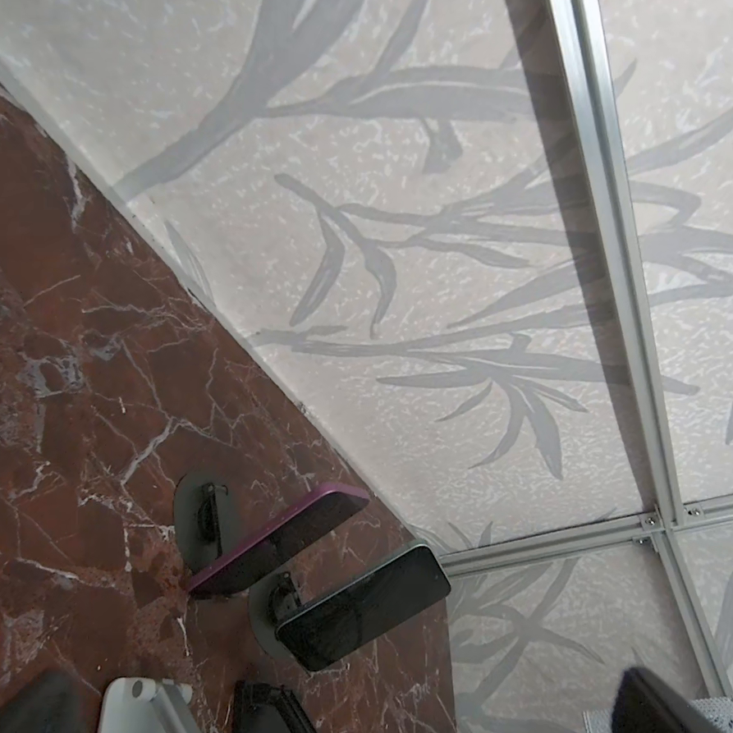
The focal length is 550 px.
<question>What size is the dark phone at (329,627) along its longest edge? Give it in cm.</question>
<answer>14.5cm</answer>
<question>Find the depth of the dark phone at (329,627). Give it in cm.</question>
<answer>47.0cm</answer>
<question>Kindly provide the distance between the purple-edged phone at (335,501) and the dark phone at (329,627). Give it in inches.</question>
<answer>5.2in</answer>
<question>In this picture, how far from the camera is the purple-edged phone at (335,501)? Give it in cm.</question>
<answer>40.3cm</answer>
